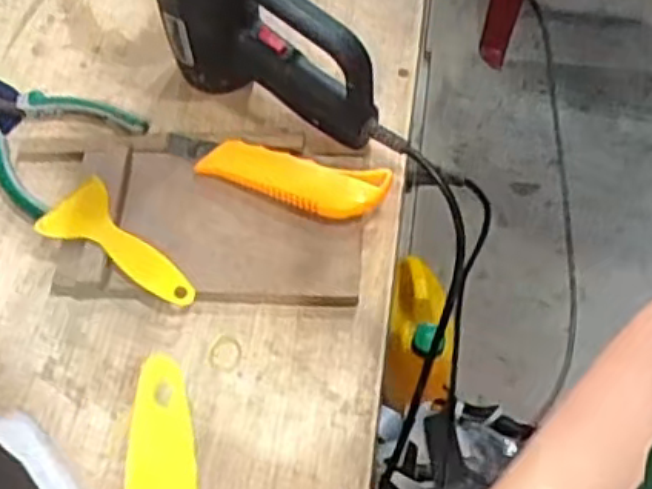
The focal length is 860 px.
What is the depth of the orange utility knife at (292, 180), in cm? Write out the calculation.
Edge pixels: (197, 161), (385, 199)
Actual size parallel to the image plane ≈ 13.3 cm
Size in pixels = √((385 - 197)² + (199 - 161)²) = 192 px
Distance = focal length × actual size / size in pixels = 860 × 13.3 / 192 = 59.6 cm
